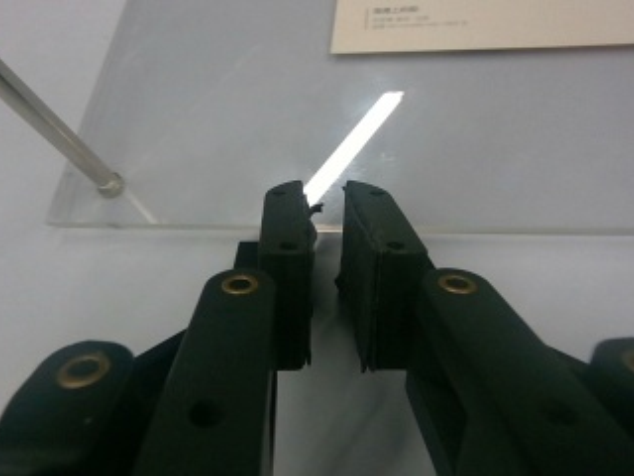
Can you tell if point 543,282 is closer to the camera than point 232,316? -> no
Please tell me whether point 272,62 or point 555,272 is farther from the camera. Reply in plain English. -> For point 272,62 versus point 555,272, the deeper object is point 272,62.
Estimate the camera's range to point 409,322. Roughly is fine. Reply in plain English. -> Seen from the camera, point 409,322 lies at a depth of 0.09 metres.
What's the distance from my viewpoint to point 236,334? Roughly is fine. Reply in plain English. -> Point 236,334 is at a depth of 0.06 metres.
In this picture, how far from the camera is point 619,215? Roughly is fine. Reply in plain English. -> Point 619,215 appears at a camera distance of 0.14 metres.
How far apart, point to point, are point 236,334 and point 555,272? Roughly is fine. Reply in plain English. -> The vector from point 236,334 to point 555,272 has a length of 0.11 metres.
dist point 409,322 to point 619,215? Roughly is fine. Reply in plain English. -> As the crow flies, point 409,322 to point 619,215 is 0.10 metres.
